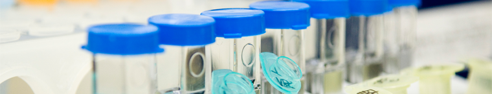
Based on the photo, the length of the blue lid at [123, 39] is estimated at 1.7 centimeters.
